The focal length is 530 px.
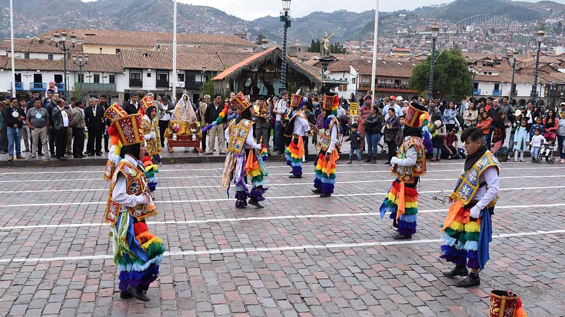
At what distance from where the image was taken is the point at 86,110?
51.0 ft

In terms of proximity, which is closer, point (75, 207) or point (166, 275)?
point (166, 275)

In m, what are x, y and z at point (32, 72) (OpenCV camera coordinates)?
(-32.69, -11.22, 69.44)

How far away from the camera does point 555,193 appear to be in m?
12.0

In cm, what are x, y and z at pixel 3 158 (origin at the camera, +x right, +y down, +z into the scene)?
(-805, 0, 1530)

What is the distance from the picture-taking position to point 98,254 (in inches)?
280

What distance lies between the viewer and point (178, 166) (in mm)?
15234

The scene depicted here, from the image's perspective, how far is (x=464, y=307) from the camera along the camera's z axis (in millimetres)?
5711

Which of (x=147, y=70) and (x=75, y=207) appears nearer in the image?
(x=75, y=207)

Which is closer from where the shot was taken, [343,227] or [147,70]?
[343,227]

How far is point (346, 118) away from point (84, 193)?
20.9 ft

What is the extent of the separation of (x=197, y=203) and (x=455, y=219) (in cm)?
529

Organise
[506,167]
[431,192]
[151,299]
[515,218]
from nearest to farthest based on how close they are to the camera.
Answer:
[151,299] → [515,218] → [431,192] → [506,167]

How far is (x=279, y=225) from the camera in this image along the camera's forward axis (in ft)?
28.5

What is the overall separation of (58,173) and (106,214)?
8.89 metres

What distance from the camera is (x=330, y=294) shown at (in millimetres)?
5965

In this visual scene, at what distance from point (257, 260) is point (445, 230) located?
242cm

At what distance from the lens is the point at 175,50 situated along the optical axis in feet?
87.1

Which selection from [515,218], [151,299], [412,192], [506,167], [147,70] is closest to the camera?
[151,299]

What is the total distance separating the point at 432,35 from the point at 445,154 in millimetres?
8042

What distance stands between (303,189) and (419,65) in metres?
67.2

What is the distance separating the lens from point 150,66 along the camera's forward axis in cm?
6950

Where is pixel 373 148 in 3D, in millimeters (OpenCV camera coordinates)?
(2879, -333, 16844)
